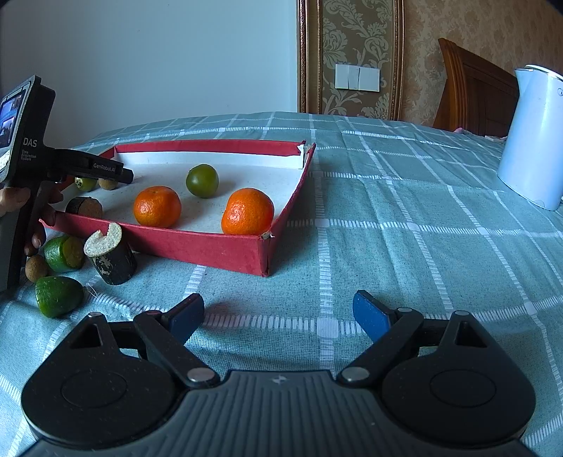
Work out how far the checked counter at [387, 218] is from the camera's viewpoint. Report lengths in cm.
Depth: 23.6cm.
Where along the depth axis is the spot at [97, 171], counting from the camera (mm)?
Roughly 199mm from the viewpoint.
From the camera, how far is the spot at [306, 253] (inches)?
That's 7.8in.
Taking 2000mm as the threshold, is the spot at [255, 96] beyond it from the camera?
no
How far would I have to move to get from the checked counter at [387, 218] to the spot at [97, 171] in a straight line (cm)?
27.9cm
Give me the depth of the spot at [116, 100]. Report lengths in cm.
About 71.9cm.
